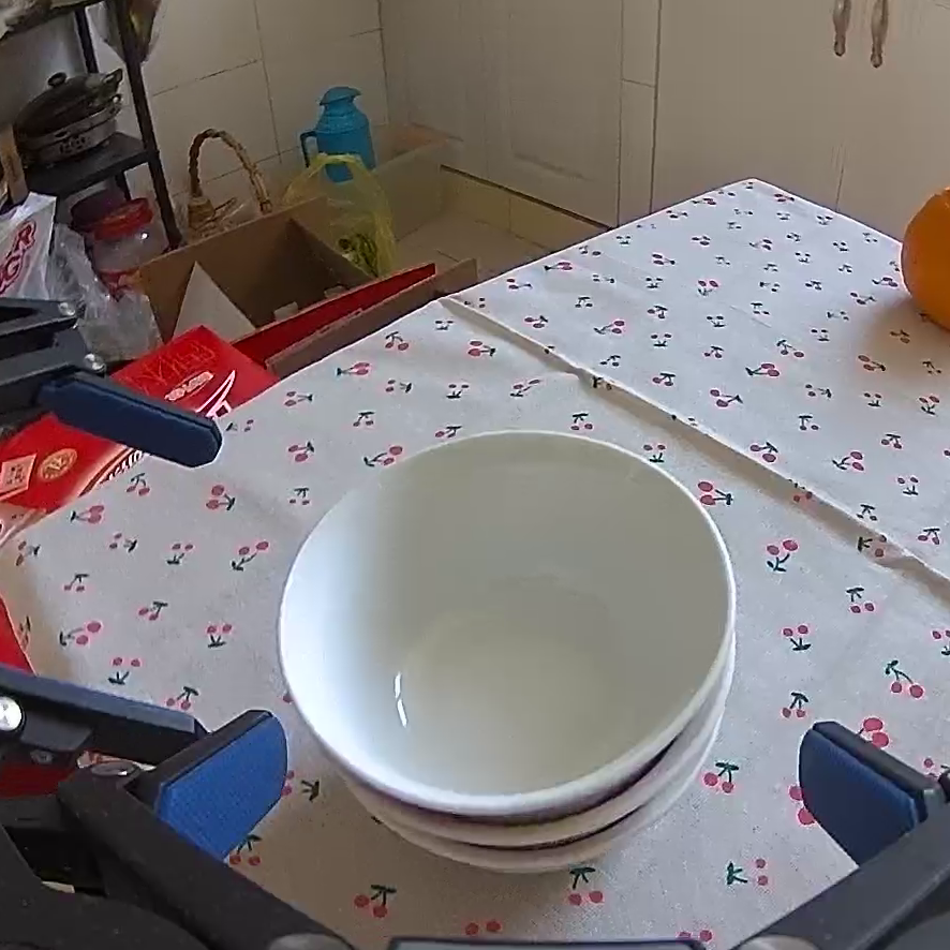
Let's figure out how wide the bowl at column 509, row 619 is. (in millimeters) Answer: 108 millimetres
camera to the bowl at column 509, row 619 distance pls
(in millimeters) Answer: 235 millimetres
